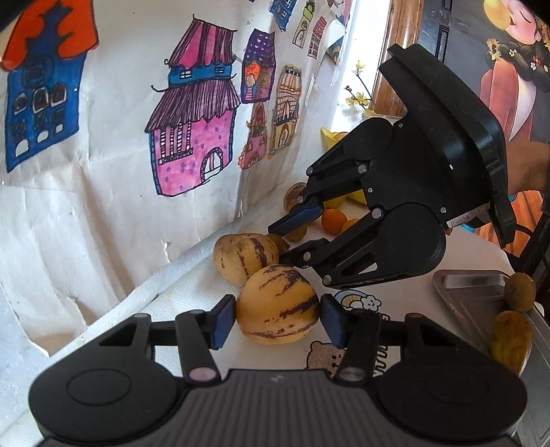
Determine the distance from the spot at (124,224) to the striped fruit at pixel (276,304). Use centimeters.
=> That's roughly 9.0 centimeters.
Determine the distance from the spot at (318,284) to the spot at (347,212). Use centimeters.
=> That's roughly 18.5 centimeters.
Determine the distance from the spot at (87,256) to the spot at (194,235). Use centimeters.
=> That's roughly 8.6 centimeters.
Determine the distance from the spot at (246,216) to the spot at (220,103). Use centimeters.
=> That's roughly 13.6 centimeters.
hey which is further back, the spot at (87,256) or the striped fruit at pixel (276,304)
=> The striped fruit at pixel (276,304).
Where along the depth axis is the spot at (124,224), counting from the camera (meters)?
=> I'd estimate 0.113 meters.
